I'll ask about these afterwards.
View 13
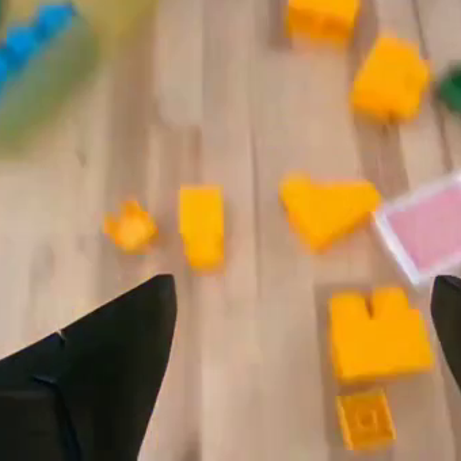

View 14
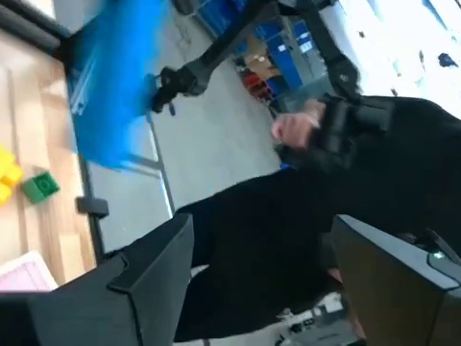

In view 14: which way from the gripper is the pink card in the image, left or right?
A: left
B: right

A

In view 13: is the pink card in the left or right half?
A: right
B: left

A

